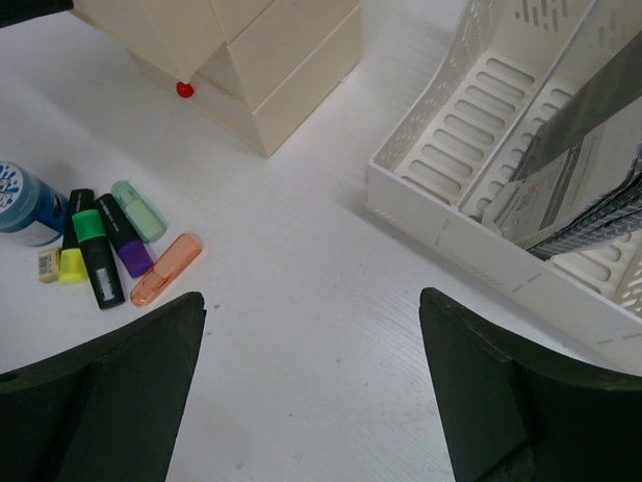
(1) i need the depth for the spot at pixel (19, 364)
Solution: about 398 mm
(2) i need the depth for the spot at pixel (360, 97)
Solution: about 474 mm
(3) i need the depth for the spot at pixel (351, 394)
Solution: about 364 mm
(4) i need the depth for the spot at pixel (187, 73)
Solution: about 291 mm
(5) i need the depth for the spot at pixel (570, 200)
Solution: about 286 mm
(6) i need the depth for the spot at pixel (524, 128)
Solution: about 435 mm
